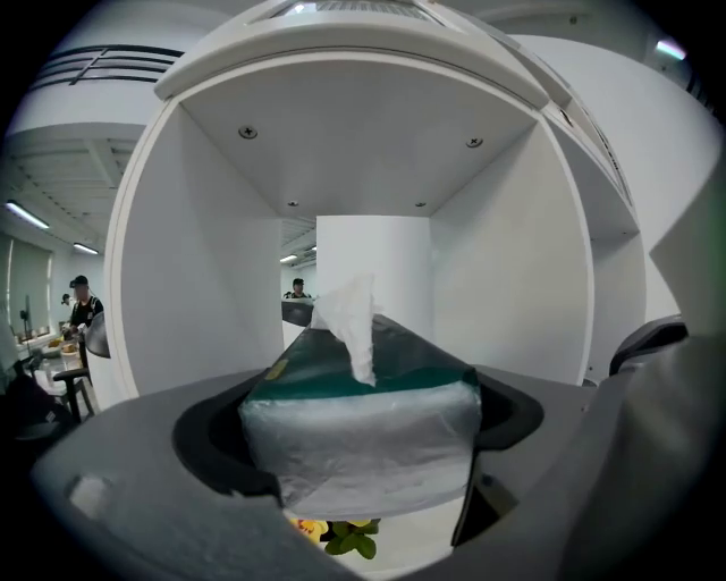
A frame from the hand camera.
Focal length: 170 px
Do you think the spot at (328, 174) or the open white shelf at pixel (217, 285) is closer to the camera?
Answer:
The open white shelf at pixel (217, 285), it seems.
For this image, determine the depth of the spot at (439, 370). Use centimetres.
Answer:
Somewhere near 7 centimetres.
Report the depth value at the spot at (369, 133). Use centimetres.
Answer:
Close to 11 centimetres.
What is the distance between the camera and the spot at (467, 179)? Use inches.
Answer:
About 6 inches from the camera.
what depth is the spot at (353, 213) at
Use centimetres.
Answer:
27 centimetres from the camera.
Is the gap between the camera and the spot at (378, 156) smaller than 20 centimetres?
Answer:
yes
